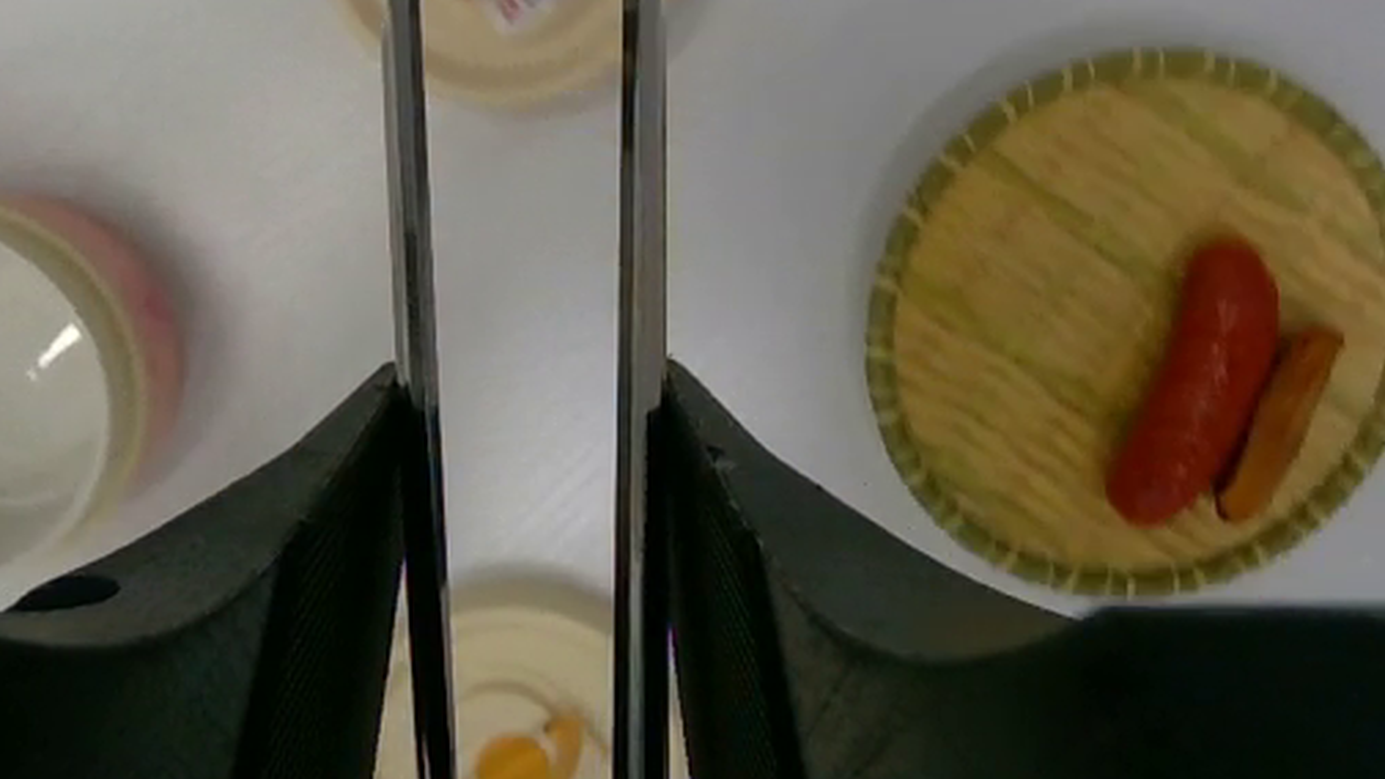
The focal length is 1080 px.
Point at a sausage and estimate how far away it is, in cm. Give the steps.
Location: (1188, 429)
Edge pixels: (1149, 526), (1256, 250)
Size in the image = sqrt((1256 - 1149)^2 + (526 - 250)^2) = 296 px
True size ≈ 9.3 cm
Depth = focal length * true size / size in the image = 1080 * 9.3 / 296 = 33.9 cm
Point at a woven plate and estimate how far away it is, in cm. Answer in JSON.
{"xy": [1024, 303], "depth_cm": 34.8}
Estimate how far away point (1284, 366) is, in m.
0.330
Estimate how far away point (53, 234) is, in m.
0.318
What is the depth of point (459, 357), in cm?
36.0
